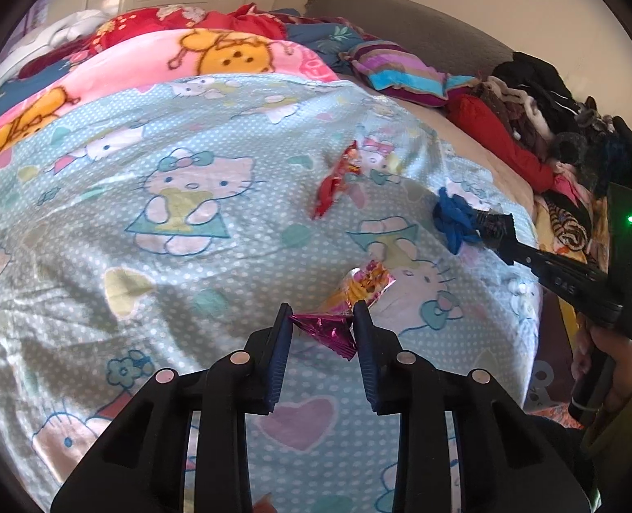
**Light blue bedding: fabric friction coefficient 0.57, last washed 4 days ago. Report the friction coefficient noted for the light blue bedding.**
The noted friction coefficient of the light blue bedding is 0.57.

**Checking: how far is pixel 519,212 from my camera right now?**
0.33 metres.

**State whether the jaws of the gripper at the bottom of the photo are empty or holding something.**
They are holding a shiny pink and gold wrapped item.

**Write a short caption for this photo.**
Two black grippers pick up shiny wrapped items over a bed covered in cartoon-print bedding.

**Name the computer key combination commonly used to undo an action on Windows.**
Ctrl+Z

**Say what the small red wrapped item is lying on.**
The light blue cartoon bedding

